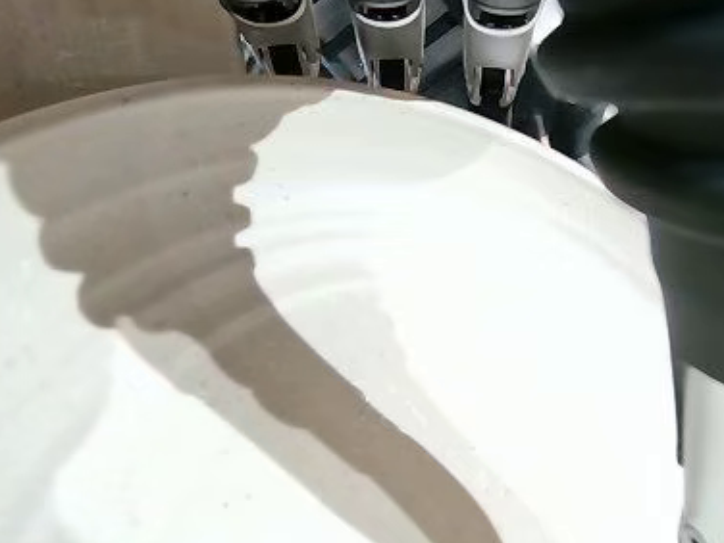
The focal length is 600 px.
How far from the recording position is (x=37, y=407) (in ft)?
0.43

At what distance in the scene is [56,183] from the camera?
12.0 centimetres

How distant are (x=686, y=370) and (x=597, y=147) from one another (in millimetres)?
30

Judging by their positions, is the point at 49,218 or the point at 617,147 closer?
the point at 617,147

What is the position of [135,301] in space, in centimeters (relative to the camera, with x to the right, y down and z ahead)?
(-4.8, 0.6, 13.6)

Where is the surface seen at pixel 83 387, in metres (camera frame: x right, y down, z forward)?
(-0.058, 0.024, 0.134)

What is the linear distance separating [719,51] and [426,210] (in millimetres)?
91

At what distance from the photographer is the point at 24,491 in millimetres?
127

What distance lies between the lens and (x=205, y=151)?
12.7 centimetres

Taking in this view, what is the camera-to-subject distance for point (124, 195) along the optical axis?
0.13m

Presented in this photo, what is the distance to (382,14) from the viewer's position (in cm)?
13.8

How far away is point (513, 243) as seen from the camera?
140 millimetres

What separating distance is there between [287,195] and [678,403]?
8.8 centimetres

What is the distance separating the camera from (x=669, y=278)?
0.214 ft

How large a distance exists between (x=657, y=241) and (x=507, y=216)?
75 mm

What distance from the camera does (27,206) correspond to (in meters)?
0.12

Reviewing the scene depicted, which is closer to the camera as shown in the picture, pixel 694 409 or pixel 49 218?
pixel 694 409

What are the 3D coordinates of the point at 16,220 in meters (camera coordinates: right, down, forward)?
(-0.063, -0.009, 0.119)

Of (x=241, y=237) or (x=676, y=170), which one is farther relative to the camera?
(x=241, y=237)

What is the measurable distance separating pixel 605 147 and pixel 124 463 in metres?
0.12
